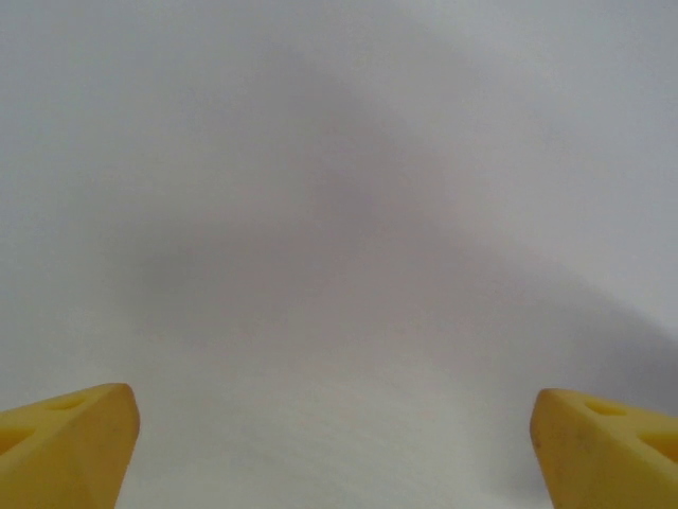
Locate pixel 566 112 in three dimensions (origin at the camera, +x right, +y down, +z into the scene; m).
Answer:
(0.127, -0.078, 0.226)

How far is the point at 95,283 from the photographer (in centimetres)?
13.5

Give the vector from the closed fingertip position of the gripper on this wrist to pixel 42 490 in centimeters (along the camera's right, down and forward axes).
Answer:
(-4.9, 0.3, -2.7)

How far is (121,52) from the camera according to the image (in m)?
0.149

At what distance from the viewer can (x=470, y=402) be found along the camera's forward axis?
17.5cm

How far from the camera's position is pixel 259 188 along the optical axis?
159 millimetres

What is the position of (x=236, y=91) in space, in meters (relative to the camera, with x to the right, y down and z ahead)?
(-0.039, -0.064, 0.162)

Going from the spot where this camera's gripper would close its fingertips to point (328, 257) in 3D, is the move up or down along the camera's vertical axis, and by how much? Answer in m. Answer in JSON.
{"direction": "up", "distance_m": 0.034}

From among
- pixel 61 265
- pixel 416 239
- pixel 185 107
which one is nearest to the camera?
pixel 61 265

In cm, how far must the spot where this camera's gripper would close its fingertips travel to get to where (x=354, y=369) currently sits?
6.8

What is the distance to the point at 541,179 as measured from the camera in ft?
0.693

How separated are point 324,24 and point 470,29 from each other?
0.267 feet

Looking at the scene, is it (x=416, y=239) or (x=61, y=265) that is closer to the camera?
(x=61, y=265)

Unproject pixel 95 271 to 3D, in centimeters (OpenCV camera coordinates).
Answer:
(-7.8, 0.6, 13.5)

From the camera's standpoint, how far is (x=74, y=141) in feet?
0.457

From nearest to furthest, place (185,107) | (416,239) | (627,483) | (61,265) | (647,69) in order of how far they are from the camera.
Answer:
(627,483) → (61,265) → (185,107) → (416,239) → (647,69)

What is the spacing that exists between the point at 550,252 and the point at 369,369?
11.3cm

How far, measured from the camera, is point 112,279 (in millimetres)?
137

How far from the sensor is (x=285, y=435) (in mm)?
147

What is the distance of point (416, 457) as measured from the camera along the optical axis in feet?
0.534

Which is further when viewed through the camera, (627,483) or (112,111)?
(112,111)

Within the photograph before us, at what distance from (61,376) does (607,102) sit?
29.6cm

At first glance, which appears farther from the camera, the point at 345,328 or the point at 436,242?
the point at 436,242

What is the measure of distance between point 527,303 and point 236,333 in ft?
0.439

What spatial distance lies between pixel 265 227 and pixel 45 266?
2.85 inches

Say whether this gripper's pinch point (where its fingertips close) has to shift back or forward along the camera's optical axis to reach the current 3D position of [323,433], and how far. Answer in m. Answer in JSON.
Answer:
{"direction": "forward", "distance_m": 0.059}

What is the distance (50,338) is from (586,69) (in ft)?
0.955
